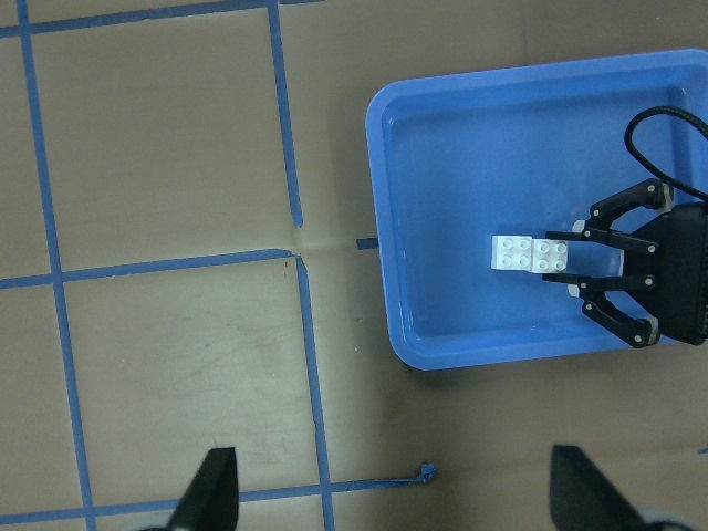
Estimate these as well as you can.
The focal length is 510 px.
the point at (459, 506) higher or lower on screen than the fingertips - lower
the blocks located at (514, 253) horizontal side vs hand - right
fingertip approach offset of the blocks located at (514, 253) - 32.8 centimeters
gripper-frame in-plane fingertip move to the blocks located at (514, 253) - 13.3 centimeters right; 3.4 centimeters up
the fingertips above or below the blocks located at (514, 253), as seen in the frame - below
